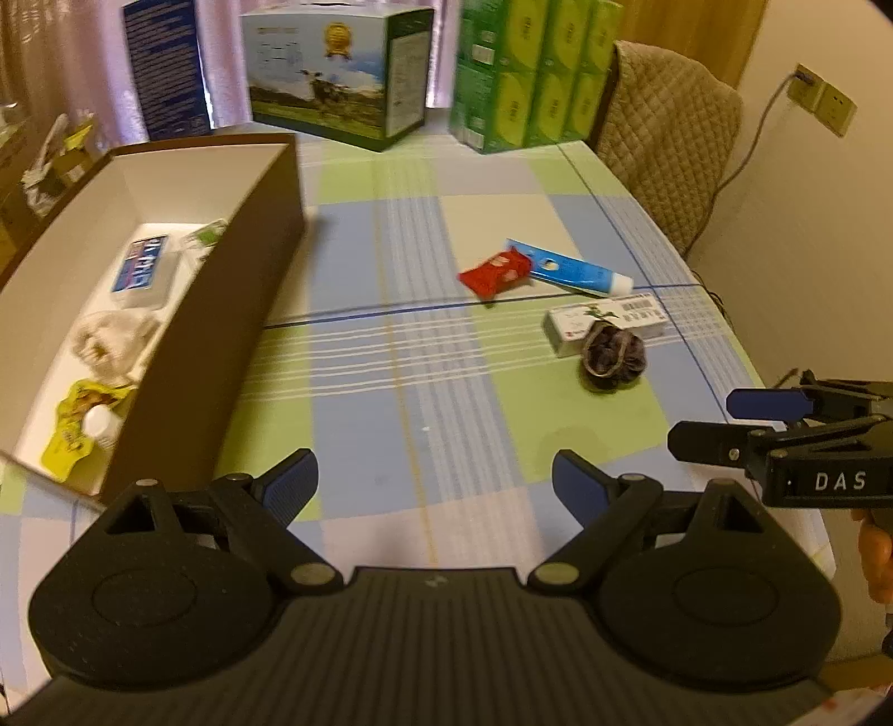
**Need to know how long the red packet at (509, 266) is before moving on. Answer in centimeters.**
6.4 cm

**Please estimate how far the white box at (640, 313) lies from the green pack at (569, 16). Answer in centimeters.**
42.8 cm

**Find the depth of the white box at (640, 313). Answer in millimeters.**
365 mm

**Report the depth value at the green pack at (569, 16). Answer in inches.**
16.2 in

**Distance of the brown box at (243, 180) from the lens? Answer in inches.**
14.6 in

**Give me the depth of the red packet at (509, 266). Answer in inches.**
15.0 in

